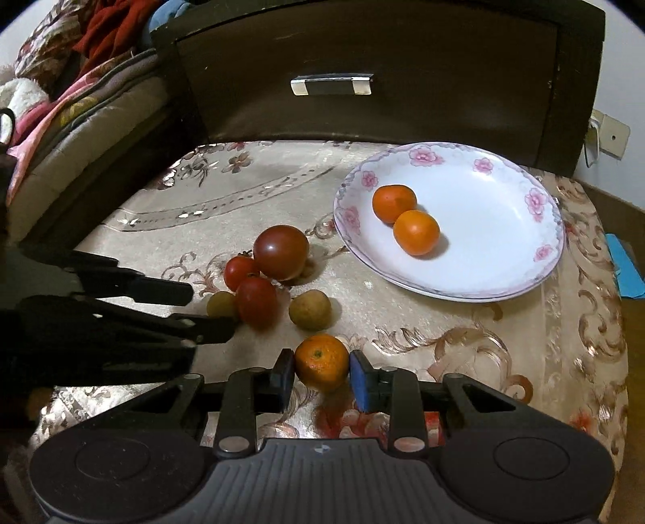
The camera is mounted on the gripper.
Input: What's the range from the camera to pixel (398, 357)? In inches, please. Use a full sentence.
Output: The distance from the camera to pixel (398, 357) is 7.0 in.
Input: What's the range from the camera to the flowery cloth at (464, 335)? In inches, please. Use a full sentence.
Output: The distance from the camera to the flowery cloth at (464, 335) is 6.9 in.
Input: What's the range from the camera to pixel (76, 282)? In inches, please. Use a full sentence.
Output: The distance from the camera to pixel (76, 282) is 4.9 in.
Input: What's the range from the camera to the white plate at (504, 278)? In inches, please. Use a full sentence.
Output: The distance from the camera to the white plate at (504, 278) is 7.0 in.
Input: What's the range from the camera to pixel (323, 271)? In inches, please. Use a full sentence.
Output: The distance from the camera to pixel (323, 271) is 9.1 in.
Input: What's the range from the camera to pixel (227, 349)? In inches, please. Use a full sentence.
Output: The distance from the camera to pixel (227, 349) is 8.0 in.
